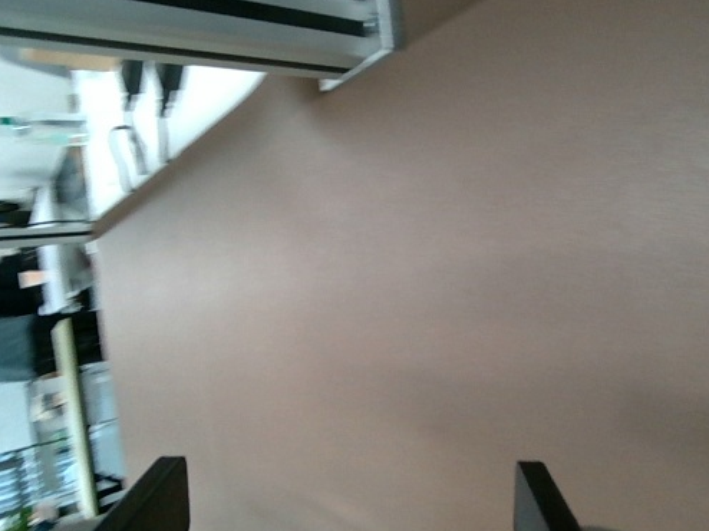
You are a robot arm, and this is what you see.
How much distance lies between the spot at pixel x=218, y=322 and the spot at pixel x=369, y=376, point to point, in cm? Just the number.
31.3
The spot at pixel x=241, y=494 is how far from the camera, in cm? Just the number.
65.7
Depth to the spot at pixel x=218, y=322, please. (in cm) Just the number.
66.6
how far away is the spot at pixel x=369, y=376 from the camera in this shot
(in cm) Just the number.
40.4
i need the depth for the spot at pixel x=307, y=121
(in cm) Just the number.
44.3
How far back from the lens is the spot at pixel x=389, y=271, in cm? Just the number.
37.1
